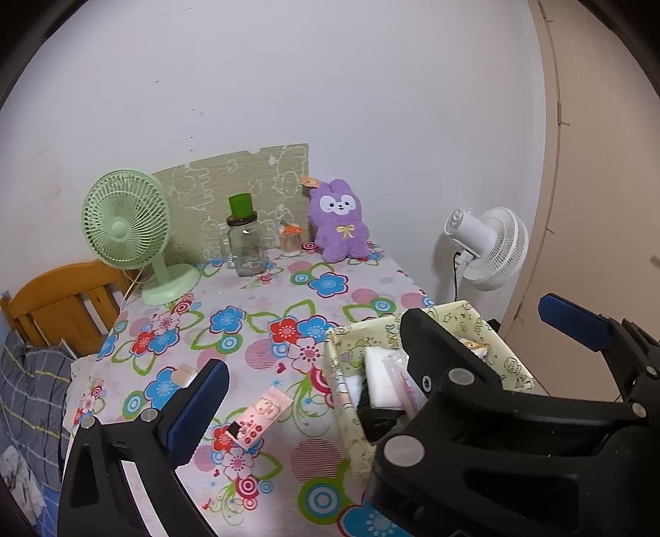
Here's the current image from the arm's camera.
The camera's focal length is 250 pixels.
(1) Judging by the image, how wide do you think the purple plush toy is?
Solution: About 117 millimeters
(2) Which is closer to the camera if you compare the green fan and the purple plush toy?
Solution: The green fan
